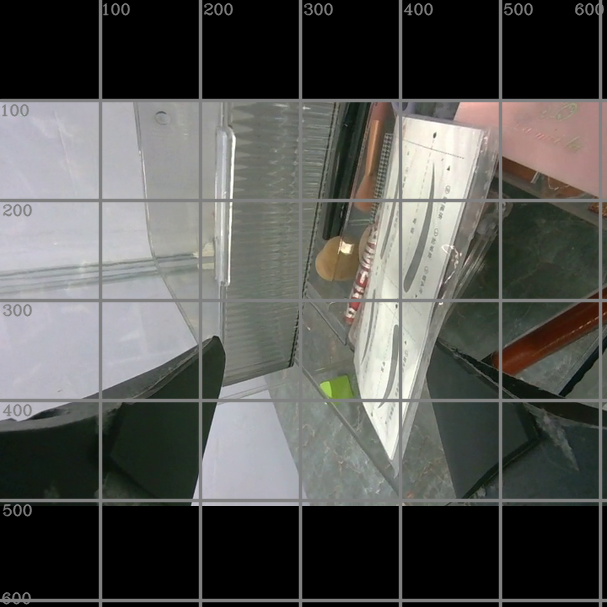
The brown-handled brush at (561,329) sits 0.092 meters from the gripper's fingertips.
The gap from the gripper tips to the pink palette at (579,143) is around 0.111 meters.
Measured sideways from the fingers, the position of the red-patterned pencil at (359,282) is 0.022 meters right.
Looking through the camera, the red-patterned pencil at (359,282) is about 0.232 meters away.
